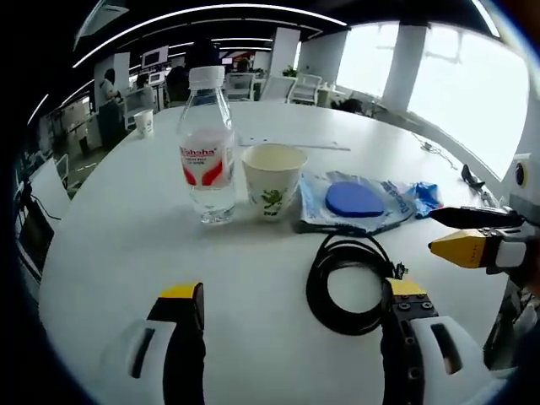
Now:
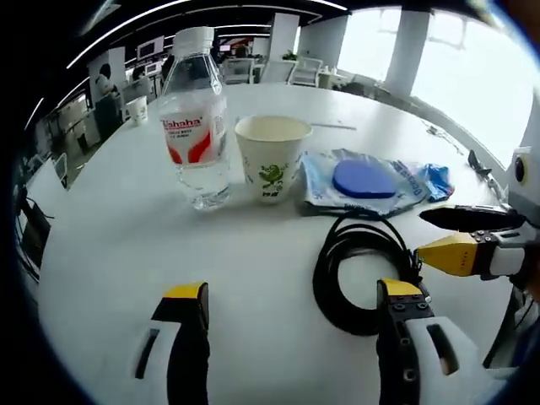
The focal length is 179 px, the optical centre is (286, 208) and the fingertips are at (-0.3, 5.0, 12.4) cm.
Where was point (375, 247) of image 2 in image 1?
[361, 260]
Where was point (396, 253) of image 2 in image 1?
[381, 265]
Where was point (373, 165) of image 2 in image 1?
[363, 186]
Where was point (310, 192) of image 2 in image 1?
[305, 212]
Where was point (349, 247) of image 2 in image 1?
[338, 260]
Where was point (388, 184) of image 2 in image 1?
[377, 203]
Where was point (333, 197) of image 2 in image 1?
[325, 217]
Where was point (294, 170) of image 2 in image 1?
[292, 193]
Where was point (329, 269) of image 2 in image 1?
[320, 279]
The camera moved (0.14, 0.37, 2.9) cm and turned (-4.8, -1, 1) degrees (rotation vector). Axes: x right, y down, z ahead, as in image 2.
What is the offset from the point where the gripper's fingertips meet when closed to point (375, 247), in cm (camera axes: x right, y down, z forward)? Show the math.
Same point in image 1: (361, 260)
Lens distortion: too large to triangulate
Depth by eye ≈ 16.4 cm
Right of the camera ≈ 9.1 cm
Down from the camera ≈ 4.1 cm
From the fingertips = (right, down, depth) - fingertips = (9.1, 4.1, 16.4) - (-0.3, 5.0, 12.4) = (9.4, -0.9, 4.0) cm
Would the fingertips close on that exact spot? no
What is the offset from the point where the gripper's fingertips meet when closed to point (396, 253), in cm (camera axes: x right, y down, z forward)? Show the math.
Same point in image 1: (381, 265)
Lens distortion: too large to triangulate
Depth by eye ≈ 15.6 cm
Right of the camera ≈ 11.5 cm
Down from the camera ≈ 4.7 cm
From the fingertips = (right, down, depth) - fingertips = (11.5, 4.7, 15.6) - (-0.3, 5.0, 12.4) = (11.8, -0.3, 3.2) cm
Would the fingertips close on that exact spot? no
